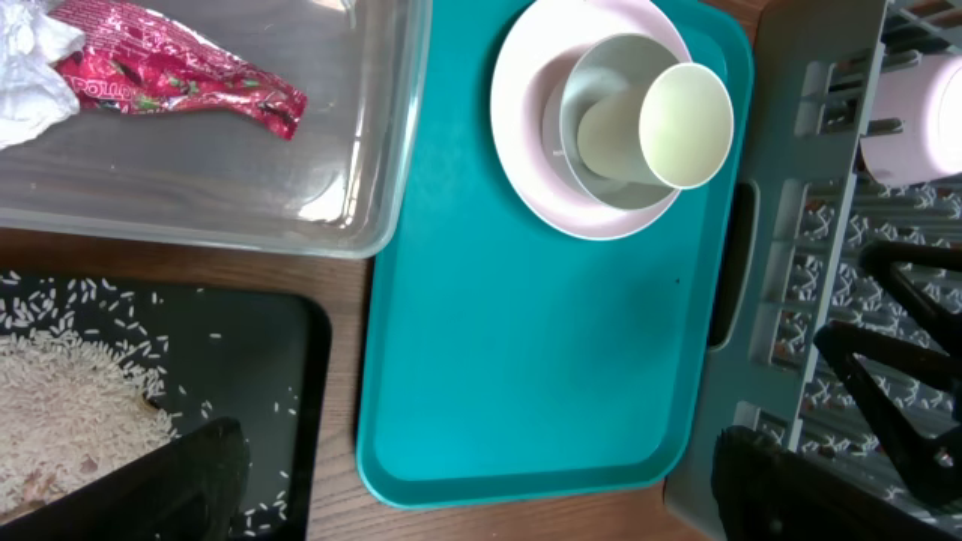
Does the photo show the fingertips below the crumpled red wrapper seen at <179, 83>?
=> Yep.
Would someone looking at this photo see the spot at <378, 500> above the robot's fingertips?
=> Nope.
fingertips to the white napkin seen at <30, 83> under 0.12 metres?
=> nope
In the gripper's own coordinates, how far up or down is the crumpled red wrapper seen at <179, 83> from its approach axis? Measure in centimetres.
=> Shift 4.9 centimetres up.
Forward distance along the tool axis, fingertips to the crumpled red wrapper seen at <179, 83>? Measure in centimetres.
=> Around 20.1 centimetres forward.
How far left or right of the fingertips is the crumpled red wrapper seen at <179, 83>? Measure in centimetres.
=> Close to 15.9 centimetres to the left.
